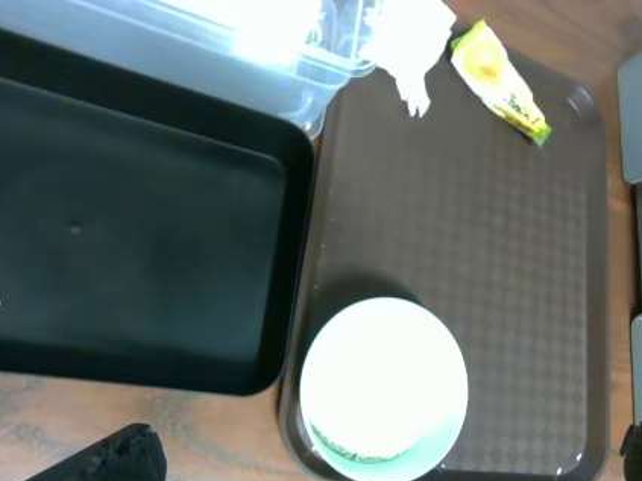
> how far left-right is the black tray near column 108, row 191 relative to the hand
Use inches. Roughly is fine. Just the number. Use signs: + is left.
+7
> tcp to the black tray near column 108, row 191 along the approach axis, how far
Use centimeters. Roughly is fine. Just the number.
23
